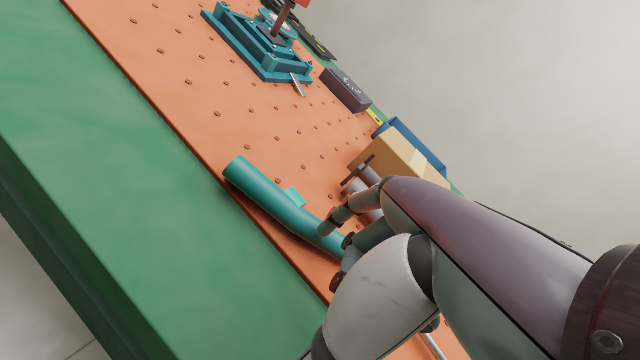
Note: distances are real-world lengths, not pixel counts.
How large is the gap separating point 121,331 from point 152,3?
43.2 centimetres

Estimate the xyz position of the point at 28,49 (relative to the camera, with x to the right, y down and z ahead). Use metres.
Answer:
(-0.251, -0.112, 0.202)

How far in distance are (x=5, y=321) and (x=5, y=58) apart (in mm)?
723

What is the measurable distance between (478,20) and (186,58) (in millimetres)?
1904

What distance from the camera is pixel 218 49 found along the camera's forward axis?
1.293ft

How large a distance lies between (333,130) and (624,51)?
1937mm

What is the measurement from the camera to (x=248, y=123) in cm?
31.5

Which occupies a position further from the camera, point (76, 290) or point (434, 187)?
point (76, 290)

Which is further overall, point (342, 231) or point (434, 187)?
point (342, 231)

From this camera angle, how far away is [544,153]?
5.177 ft

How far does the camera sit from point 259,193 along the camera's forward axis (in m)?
0.217

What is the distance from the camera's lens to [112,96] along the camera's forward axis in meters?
0.223

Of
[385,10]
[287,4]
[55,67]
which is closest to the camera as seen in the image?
[55,67]

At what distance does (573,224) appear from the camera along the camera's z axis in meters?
1.630

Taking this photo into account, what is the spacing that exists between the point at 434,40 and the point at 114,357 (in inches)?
82.02

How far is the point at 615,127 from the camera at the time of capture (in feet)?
4.578

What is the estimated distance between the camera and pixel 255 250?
0.214 m

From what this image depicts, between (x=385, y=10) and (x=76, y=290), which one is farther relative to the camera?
(x=385, y=10)

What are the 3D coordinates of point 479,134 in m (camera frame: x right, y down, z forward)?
(1.162, -0.332, 1.706)

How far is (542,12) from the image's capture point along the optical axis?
1.379 metres

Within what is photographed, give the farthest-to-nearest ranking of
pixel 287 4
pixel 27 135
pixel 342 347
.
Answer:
pixel 287 4, pixel 27 135, pixel 342 347

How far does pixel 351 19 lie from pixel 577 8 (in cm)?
134.1

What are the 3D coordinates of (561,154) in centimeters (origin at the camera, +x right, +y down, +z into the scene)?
(159.0, -16.8, 154.1)
